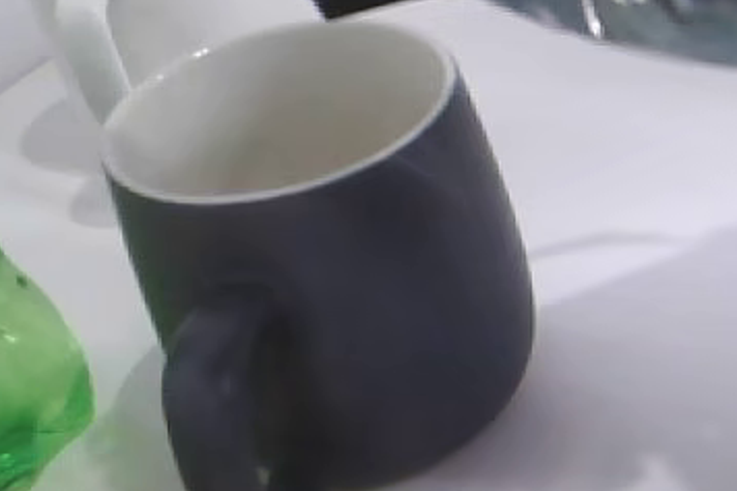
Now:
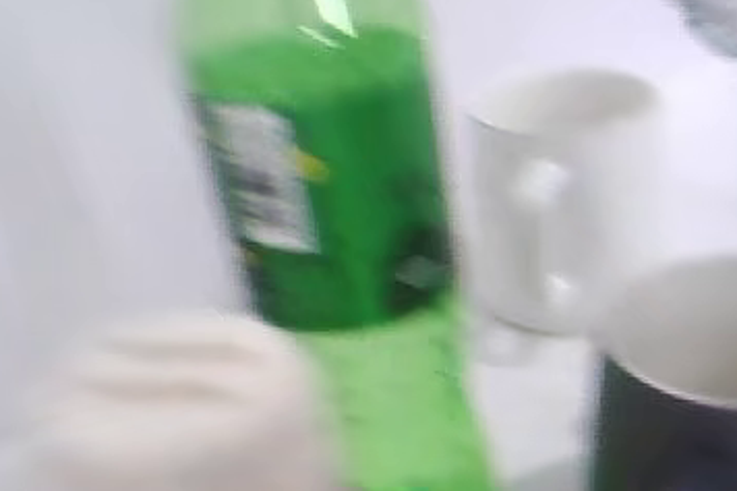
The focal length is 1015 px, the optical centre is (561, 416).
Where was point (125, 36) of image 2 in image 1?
out of view
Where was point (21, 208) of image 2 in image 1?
out of view
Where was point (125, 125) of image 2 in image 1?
out of view
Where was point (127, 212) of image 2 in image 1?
out of view
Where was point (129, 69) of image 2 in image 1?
out of view
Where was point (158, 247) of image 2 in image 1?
out of view
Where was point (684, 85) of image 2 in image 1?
out of view
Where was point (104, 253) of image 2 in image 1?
out of view
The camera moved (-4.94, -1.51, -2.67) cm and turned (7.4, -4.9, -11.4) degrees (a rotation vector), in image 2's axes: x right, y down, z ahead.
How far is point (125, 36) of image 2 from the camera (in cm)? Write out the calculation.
Match in image 1: out of view, so can't triangulate
Depth by eye ≈ 41.0 cm
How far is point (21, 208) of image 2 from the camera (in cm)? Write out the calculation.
Match in image 1: out of view, so can't triangulate
Depth by eye ≈ 39.7 cm
